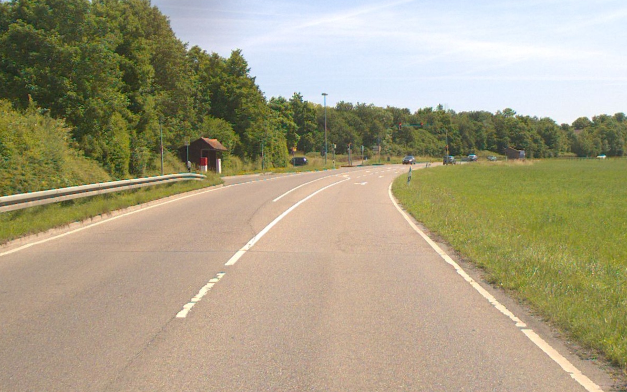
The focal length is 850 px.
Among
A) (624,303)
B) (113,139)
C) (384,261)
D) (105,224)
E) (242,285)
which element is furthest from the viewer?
(113,139)

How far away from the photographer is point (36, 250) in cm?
1466

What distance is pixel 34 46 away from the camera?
42394 mm

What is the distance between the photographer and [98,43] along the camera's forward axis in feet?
133

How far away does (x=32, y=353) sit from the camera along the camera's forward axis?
6.65 metres

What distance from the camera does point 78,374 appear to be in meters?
6.16

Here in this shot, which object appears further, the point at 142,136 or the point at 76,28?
the point at 142,136

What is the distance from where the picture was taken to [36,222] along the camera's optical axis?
696 inches

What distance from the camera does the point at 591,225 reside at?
17.7 m

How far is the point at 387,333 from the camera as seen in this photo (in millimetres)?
7614

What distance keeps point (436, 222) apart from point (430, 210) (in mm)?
4857

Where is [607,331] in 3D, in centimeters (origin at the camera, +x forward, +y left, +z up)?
(711, -247, -109)

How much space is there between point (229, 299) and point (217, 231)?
29.6ft

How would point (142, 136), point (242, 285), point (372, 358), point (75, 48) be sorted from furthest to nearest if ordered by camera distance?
point (142, 136), point (75, 48), point (242, 285), point (372, 358)

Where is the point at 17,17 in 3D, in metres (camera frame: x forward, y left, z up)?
(46.87, 16.29, 9.37)

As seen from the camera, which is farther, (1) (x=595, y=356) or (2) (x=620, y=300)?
(2) (x=620, y=300)

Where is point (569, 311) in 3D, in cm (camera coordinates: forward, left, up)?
(808, -244, -105)

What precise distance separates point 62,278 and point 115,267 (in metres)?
1.12

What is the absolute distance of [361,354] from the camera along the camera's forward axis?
22.1ft

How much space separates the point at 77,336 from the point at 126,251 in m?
6.79

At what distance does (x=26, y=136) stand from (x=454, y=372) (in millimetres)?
26711

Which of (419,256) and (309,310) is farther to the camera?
(419,256)

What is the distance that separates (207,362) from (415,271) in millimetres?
5628
